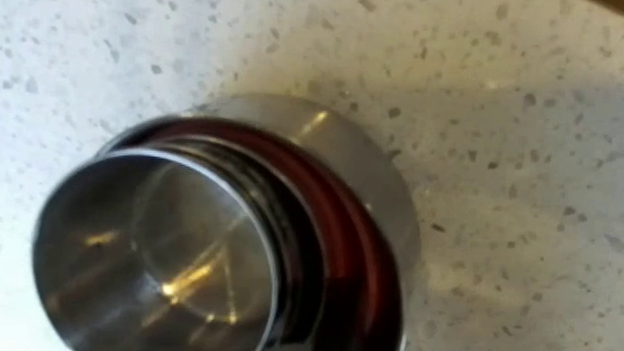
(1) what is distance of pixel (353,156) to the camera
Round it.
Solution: approx. 0.17 meters
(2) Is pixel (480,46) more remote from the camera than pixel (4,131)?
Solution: no
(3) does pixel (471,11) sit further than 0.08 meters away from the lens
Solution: yes
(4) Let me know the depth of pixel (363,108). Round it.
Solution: approx. 0.19 meters
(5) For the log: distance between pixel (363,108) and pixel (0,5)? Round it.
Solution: approx. 0.10 meters
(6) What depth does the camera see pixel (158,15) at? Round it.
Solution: approx. 0.19 meters
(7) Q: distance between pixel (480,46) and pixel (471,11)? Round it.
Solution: approx. 0.01 meters
